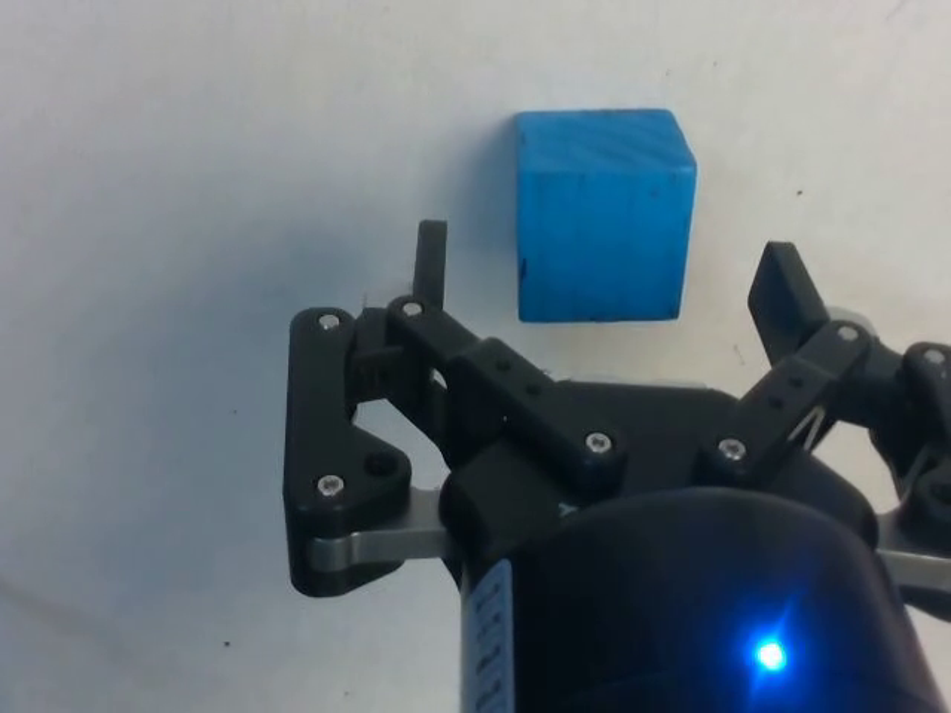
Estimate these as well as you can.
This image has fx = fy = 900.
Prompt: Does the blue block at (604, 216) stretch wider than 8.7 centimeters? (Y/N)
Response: N

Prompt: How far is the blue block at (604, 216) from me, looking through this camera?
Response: 25.6 centimeters

